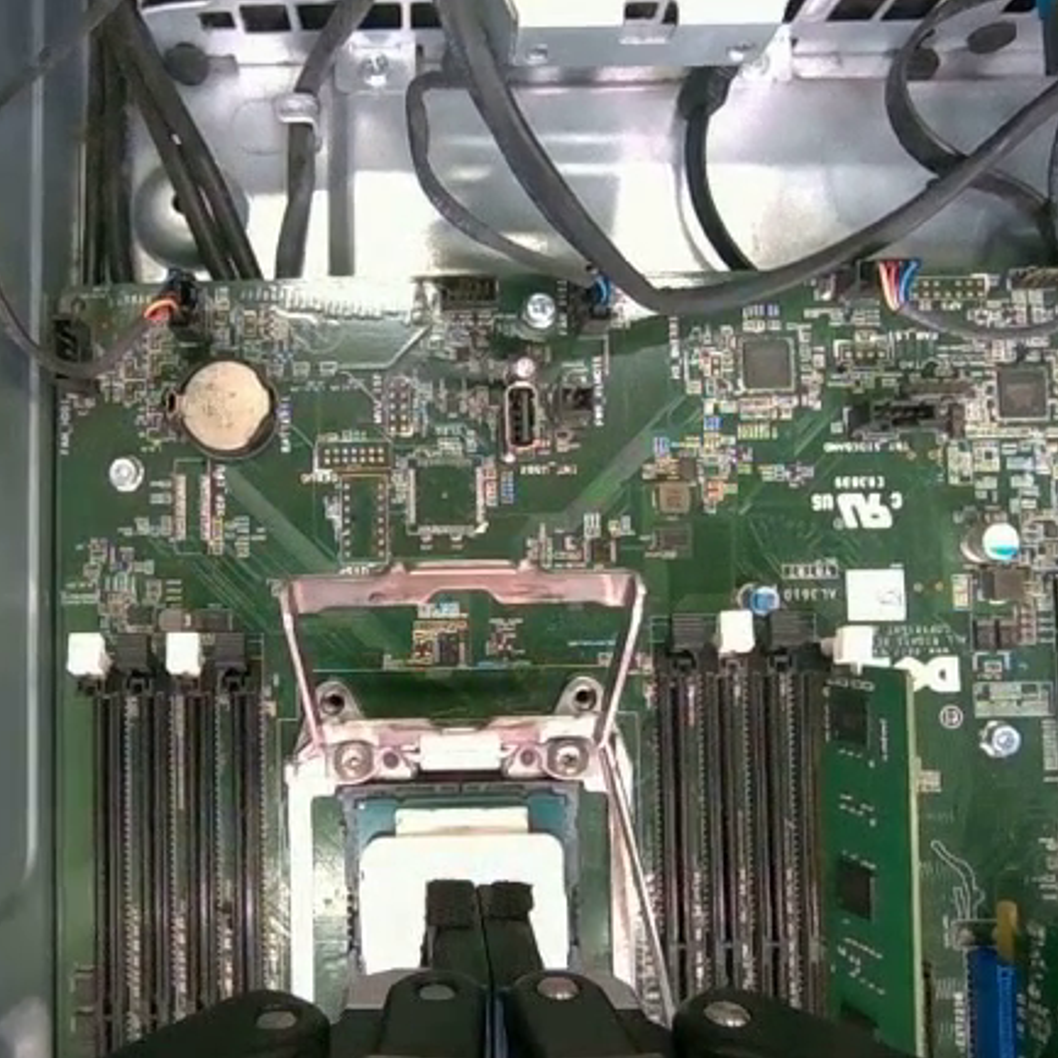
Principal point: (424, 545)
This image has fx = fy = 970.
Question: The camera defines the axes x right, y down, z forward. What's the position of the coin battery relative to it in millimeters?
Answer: (-43, -31, 214)

